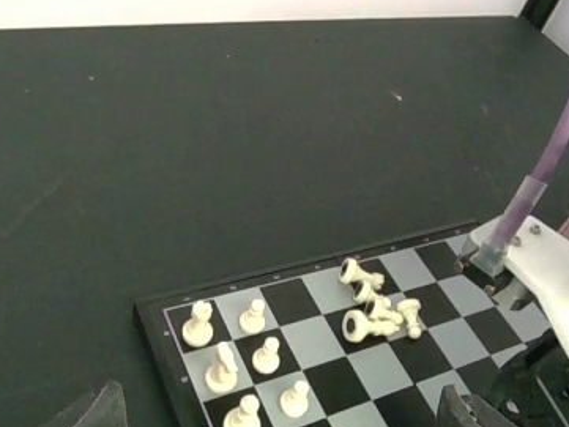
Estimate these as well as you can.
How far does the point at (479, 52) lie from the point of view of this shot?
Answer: 74.3 cm.
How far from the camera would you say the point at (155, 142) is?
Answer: 49.7 cm.
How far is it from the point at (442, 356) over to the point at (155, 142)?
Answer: 27.3 cm.
